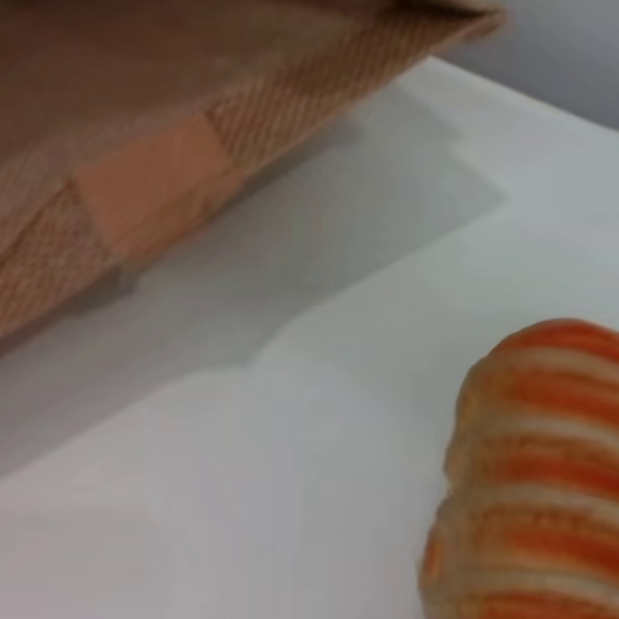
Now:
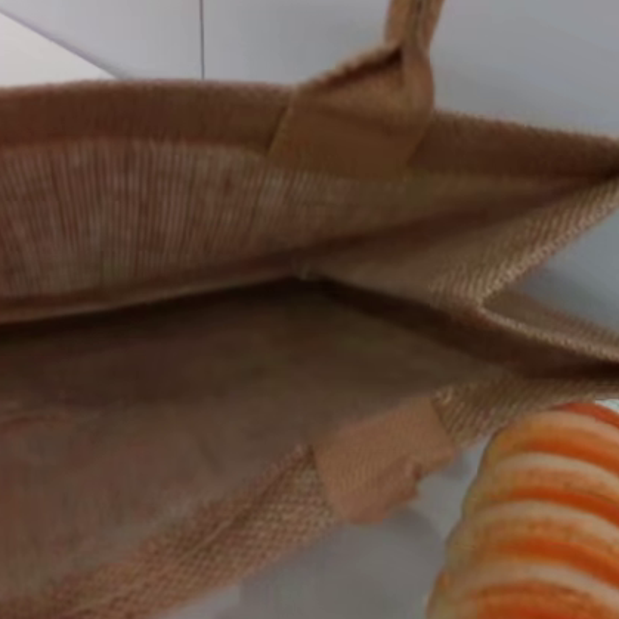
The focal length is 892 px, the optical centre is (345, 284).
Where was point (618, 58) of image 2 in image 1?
out of view
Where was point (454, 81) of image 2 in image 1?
out of view
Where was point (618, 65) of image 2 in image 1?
out of view
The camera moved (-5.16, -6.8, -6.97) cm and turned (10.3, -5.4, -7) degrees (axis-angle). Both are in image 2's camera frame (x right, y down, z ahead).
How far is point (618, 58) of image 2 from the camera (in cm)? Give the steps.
In image 1: out of view, so can't triangulate
Depth: about 37.7 cm
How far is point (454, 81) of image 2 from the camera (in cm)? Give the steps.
In image 1: out of view, so can't triangulate
Depth: about 43.6 cm
